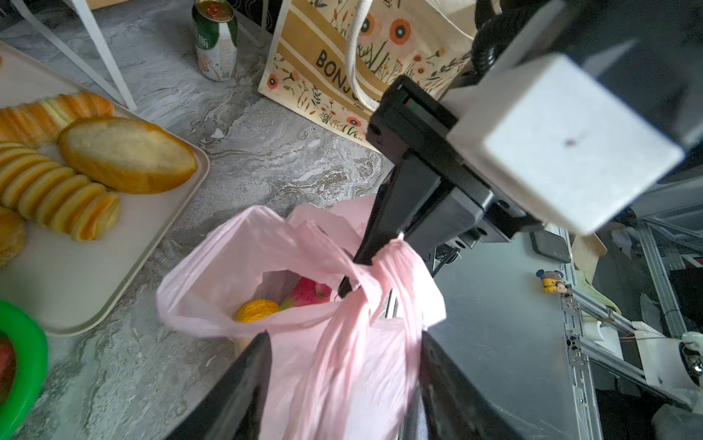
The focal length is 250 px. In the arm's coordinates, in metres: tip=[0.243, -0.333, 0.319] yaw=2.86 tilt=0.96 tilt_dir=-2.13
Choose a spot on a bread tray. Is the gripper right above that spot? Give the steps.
Bread tray: at (125, 244)
Going straight down, the gripper lands at: (343, 348)
Error right in the image ≈ -0.190 m
Error up in the image ≈ 0.102 m
Image right, in the arm's axes = (cos(yaw), sin(yaw)) = (cos(2.86), sin(2.86)) = (-0.961, 0.278)
Image up, in the arm's axes = (-sin(yaw), cos(yaw)) = (-0.278, -0.961)
Move = error right × image right + error up × image up = -0.190 × (-0.961, 0.278) + 0.102 × (-0.278, -0.961) = (0.154, -0.151) m
New position = tip + move = (0.243, -0.333) + (0.154, -0.151) = (0.397, -0.484) m
Length of the move = √(0.154² + (-0.151)²) = 0.216 m
Lined up (within 0.02 m)? 0.216 ≥ 0.02, so no
